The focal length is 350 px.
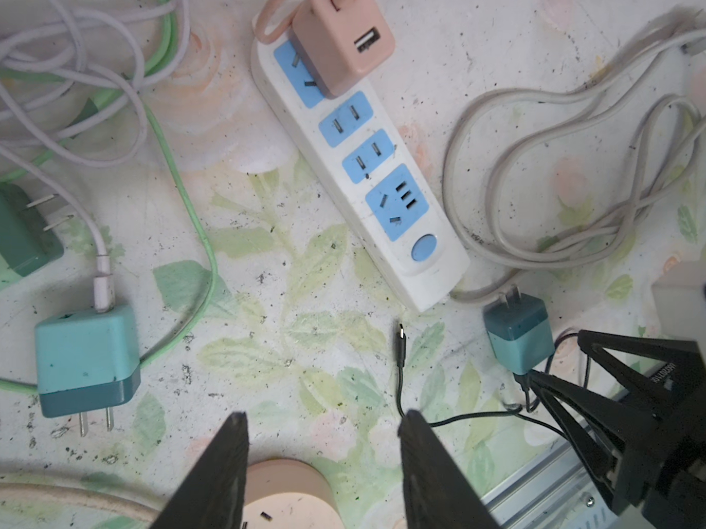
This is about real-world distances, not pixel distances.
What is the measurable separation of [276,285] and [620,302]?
33.2cm

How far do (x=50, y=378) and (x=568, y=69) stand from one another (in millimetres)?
402

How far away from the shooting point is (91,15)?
134 millimetres

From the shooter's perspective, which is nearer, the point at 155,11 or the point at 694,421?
the point at 155,11

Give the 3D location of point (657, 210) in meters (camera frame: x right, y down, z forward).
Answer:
(0.293, -0.051, 0.357)

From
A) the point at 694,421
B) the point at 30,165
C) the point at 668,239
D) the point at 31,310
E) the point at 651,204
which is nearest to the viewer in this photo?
the point at 30,165

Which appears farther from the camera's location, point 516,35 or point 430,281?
point 516,35

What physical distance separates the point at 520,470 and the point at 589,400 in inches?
5.74

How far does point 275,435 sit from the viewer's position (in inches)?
9.57

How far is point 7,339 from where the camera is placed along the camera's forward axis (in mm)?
174

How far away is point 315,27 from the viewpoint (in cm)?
14.6

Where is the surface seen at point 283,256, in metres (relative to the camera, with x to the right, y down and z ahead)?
(-0.047, -0.006, 0.224)

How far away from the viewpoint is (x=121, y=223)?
185mm

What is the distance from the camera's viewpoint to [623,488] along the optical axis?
21.8cm

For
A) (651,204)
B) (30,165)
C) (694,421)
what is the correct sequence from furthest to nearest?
(651,204)
(694,421)
(30,165)

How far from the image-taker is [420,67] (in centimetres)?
23.9

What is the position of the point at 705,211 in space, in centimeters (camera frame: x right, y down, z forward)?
(36.1, -5.3, 38.5)

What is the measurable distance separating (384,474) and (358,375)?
82mm

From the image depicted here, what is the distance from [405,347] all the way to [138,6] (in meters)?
0.266

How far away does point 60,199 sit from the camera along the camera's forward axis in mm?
173

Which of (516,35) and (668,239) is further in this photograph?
(668,239)

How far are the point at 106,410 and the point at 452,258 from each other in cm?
23.0

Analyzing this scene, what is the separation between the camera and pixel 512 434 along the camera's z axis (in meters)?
0.330
